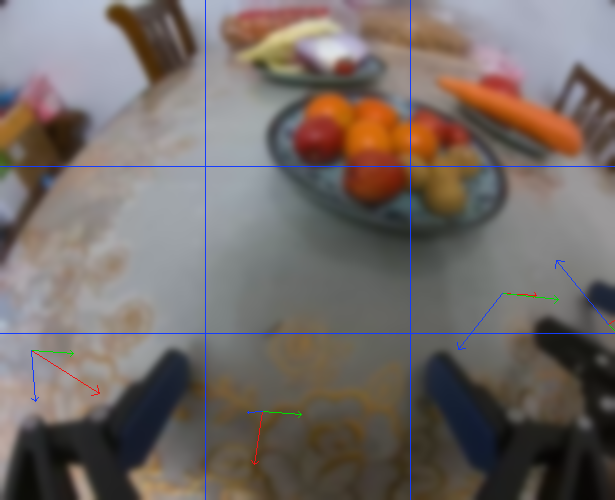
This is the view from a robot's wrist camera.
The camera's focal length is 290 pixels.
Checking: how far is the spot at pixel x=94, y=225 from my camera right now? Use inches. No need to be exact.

6

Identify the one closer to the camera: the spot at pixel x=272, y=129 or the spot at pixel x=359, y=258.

spot at pixel x=359, y=258

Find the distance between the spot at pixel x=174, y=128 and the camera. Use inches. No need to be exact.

9

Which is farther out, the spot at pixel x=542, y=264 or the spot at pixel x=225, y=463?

spot at pixel x=542, y=264

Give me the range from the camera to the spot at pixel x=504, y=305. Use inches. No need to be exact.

5

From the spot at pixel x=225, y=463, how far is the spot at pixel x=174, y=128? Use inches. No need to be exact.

11

